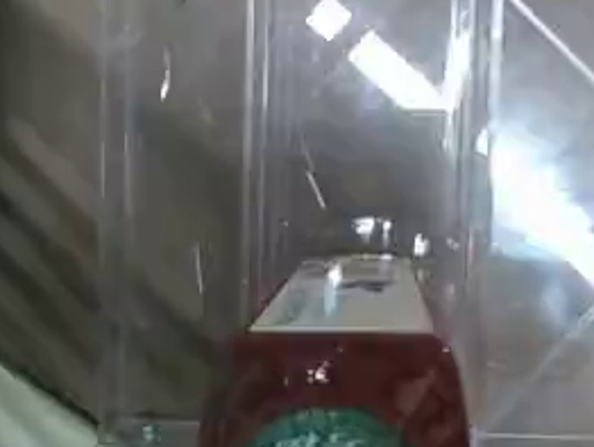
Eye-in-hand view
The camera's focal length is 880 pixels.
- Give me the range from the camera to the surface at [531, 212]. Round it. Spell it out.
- Thirty-nine centimetres
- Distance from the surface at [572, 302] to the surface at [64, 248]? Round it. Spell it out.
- Twenty-three centimetres
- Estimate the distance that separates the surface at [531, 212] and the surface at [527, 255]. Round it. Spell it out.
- Two centimetres
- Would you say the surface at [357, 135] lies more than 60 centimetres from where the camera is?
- No
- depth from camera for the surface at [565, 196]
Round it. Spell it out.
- Thirty-nine centimetres
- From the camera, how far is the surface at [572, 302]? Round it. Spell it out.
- Thirty-nine centimetres
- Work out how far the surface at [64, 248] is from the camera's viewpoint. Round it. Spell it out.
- Forty-one centimetres
